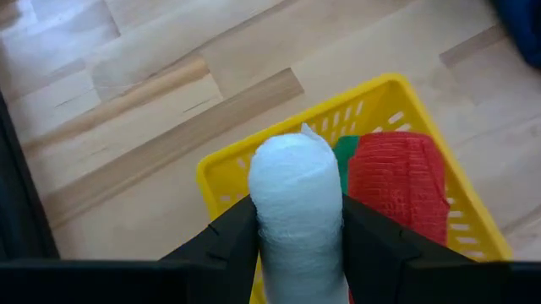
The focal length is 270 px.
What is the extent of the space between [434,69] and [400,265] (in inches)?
7.06

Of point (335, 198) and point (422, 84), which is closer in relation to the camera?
point (335, 198)

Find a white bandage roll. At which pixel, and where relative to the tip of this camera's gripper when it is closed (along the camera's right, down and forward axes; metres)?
(296, 194), offset (-0.003, -0.007, -0.028)

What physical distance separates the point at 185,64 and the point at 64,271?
19.3 cm

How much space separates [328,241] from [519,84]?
19.7 cm

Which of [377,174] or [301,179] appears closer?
[301,179]

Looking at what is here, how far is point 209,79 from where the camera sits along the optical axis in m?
0.201

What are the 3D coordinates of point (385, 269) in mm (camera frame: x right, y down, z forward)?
(27, 27, 65)

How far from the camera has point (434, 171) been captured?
0.349 ft

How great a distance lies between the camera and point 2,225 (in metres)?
0.174

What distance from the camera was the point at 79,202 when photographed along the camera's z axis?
0.193 meters

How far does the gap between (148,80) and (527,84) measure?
269 mm

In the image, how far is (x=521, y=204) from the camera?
0.567 feet

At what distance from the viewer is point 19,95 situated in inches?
8.29

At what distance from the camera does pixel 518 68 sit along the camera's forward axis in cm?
18.7

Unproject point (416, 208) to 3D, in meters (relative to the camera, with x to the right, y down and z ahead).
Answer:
(0.054, 0.020, 0.103)

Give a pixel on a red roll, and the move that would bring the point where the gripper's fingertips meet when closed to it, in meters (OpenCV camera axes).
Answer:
(397, 181), offset (0.038, -0.009, -0.004)

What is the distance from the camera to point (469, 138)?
0.597ft
